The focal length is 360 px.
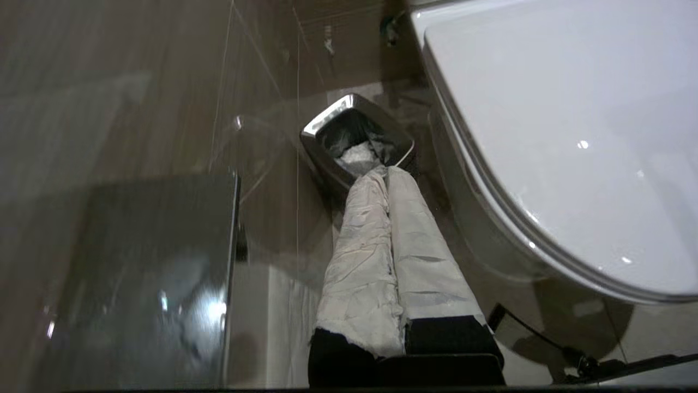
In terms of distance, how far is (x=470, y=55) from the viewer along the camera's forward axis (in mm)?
549

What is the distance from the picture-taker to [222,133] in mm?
417

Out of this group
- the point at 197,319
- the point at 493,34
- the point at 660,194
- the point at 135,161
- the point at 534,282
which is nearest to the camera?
the point at 197,319

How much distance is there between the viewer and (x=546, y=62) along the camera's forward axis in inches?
20.11

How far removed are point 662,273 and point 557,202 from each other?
0.125 metres

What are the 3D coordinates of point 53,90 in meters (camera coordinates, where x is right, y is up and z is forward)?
(-0.174, 0.066, 0.205)

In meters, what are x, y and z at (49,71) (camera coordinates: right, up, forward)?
(-0.176, 0.077, 0.205)

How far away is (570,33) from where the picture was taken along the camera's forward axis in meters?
0.523

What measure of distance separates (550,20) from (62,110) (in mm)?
628

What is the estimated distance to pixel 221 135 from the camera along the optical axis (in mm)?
416

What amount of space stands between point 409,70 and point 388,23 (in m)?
0.198

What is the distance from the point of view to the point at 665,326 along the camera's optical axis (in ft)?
2.373

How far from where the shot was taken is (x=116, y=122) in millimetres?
254

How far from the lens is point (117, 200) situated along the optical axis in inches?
8.80

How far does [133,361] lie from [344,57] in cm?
103.6

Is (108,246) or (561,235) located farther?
(561,235)

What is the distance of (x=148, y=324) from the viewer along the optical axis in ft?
0.634

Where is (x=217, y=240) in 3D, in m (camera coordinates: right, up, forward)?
(-0.078, -0.023, 0.209)

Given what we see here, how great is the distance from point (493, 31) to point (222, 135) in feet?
1.458

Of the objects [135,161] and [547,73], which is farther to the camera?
[547,73]

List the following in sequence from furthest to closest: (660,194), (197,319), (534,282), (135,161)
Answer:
(534,282), (660,194), (135,161), (197,319)

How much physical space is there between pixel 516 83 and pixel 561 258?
0.255 m

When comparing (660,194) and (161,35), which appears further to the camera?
(660,194)
